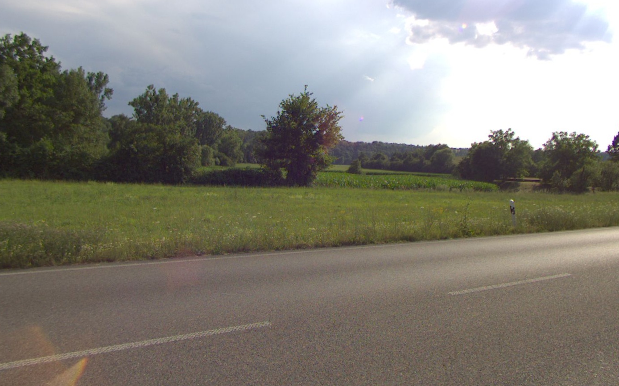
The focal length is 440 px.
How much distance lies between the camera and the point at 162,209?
13.9m

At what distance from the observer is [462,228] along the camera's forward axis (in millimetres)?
13618

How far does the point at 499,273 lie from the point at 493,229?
7.26 metres

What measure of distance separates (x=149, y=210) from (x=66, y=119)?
32895 mm

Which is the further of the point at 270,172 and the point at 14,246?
the point at 270,172

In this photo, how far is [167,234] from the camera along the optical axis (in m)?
9.26

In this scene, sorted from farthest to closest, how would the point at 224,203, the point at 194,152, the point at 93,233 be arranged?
1. the point at 194,152
2. the point at 224,203
3. the point at 93,233

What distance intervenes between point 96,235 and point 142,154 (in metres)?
31.1

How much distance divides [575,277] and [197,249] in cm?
662

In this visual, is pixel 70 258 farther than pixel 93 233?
No

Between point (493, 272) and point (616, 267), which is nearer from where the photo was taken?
point (493, 272)

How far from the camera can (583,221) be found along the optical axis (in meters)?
17.8

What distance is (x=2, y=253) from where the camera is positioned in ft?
22.0

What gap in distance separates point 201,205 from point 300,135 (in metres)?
30.2

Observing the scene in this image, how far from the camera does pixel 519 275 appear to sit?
7.46 meters

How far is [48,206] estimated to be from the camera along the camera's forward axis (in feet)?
40.7

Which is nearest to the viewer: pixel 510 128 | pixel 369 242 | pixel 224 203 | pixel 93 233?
pixel 93 233

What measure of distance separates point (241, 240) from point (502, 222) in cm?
961

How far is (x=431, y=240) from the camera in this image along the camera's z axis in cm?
1130

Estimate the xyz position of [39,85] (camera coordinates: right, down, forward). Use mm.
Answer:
(-32760, -12497, 50969)

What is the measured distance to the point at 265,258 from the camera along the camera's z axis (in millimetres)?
8002

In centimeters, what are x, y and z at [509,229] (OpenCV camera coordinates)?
(643, 112, 1467)

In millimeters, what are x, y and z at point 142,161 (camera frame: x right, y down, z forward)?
(-14439, -2595, 36905)
